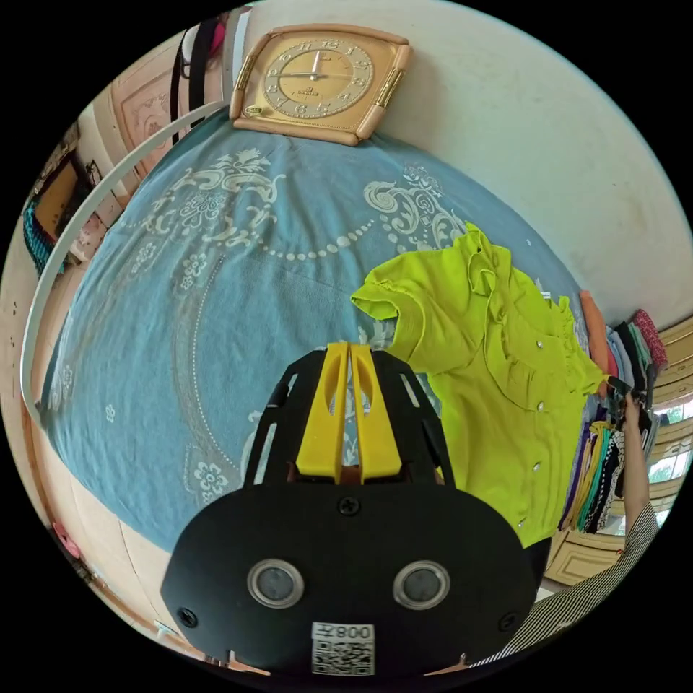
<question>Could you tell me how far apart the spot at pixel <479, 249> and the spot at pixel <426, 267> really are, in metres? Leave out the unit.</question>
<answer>0.138</answer>
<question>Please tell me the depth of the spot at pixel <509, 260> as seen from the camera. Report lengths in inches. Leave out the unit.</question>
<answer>14.3</answer>
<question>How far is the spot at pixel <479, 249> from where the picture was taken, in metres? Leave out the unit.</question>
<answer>0.322</answer>
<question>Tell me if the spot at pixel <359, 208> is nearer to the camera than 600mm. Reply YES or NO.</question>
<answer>YES</answer>
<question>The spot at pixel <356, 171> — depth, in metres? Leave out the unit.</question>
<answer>0.353</answer>
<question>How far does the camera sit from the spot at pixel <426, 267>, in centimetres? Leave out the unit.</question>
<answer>31.6</answer>
